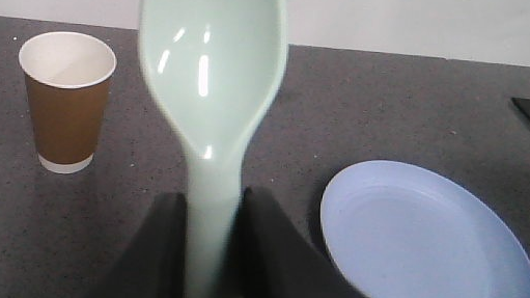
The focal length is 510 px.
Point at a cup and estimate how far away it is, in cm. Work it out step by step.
Location: (68, 66)
Edges: (62, 32), (88, 163)
Size in the image = sqrt((88 - 62)**2 + (163 - 32)**2) = 134 px
Physical size ~ 14.0 cm
Depth = focal length * physical size / size in the image = 510 * 14.0 / 134 = 53.3 cm
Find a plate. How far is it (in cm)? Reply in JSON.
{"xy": [421, 247], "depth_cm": 55.2}
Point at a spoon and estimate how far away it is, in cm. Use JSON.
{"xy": [214, 19], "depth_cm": 13.5}
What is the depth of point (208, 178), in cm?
11.6
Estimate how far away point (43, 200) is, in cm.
51.4
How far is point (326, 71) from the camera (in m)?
0.798
